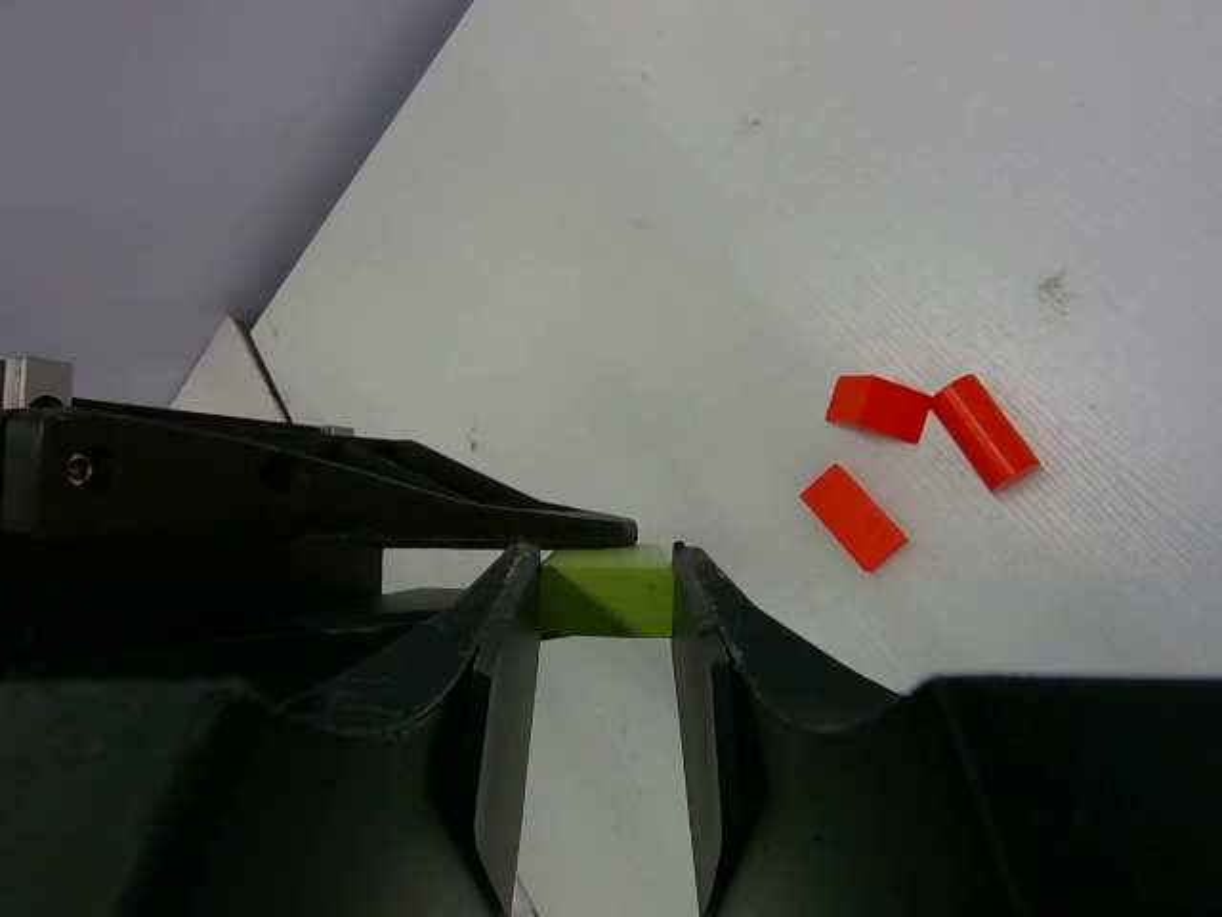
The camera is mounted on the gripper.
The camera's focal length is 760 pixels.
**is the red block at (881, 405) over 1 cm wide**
yes

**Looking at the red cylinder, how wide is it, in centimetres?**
about 2.3 cm

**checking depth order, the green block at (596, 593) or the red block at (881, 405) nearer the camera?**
the green block

